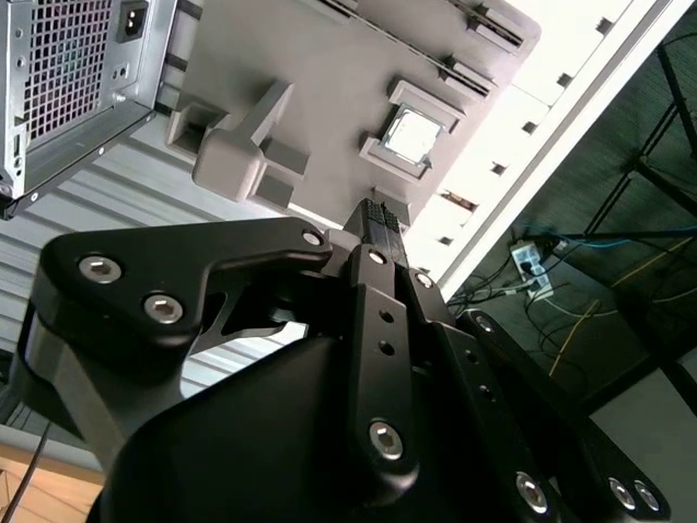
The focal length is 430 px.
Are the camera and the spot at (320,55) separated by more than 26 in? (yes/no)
No.

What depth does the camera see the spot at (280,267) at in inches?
~4.2 in.

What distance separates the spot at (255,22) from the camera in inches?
~11.9 in.

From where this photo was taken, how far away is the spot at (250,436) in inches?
~2.4 in.

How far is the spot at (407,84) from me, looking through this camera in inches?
~12.2 in.

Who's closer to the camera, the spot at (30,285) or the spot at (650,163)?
The spot at (30,285).

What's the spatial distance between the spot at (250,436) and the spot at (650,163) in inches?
~56.9 in.

